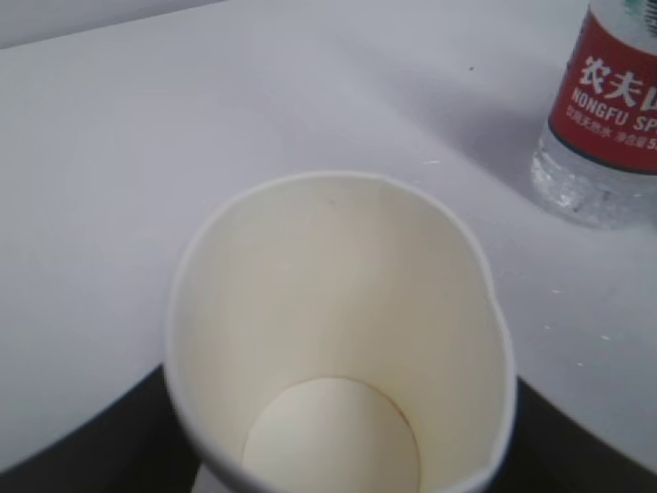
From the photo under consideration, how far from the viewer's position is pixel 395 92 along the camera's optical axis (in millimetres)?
323

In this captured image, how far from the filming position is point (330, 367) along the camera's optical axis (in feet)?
0.535

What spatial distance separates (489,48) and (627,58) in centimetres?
20.8

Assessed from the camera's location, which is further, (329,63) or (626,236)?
(329,63)

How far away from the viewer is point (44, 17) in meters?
0.374

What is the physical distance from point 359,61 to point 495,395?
0.988 feet

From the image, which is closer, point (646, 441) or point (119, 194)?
point (646, 441)

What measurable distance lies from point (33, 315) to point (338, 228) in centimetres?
13.5

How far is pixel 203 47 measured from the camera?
367 millimetres

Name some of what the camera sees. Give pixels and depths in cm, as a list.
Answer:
- cup [339, 340]: 15.3 cm

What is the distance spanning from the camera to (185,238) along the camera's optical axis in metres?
0.222

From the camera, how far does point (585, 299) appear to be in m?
0.201

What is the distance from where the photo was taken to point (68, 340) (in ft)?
0.600

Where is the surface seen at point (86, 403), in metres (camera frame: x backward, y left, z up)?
(-0.165, 0.078, -0.056)

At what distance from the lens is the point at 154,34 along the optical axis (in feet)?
1.253

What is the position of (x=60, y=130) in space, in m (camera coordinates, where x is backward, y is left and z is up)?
(-0.284, 0.149, 0.055)

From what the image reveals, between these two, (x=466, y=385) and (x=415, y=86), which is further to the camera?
(x=415, y=86)

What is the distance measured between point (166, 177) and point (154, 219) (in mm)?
32
